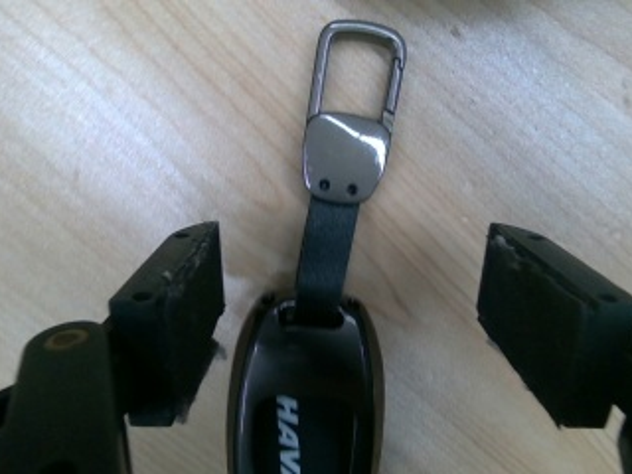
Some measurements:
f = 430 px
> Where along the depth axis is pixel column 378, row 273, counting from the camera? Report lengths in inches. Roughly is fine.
5 in
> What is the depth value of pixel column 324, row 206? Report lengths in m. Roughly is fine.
0.10 m
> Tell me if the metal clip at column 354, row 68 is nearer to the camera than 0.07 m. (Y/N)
N
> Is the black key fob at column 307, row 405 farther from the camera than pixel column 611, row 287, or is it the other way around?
the black key fob at column 307, row 405
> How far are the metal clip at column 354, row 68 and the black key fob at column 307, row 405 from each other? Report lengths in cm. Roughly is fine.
9 cm
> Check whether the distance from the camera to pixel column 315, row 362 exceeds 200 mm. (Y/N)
N
